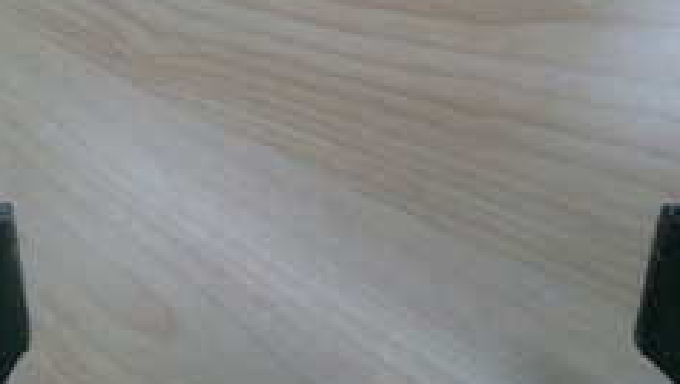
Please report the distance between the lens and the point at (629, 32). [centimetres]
16 centimetres.
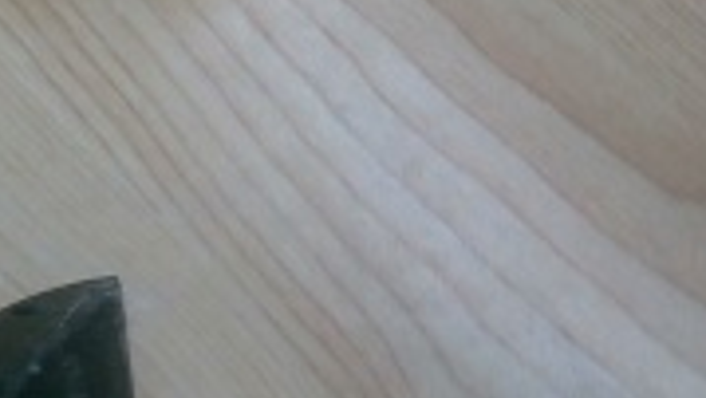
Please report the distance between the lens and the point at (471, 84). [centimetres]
17 centimetres.
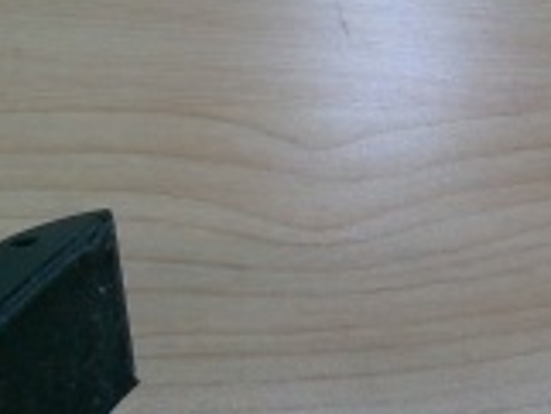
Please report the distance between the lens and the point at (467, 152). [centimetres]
20 centimetres.
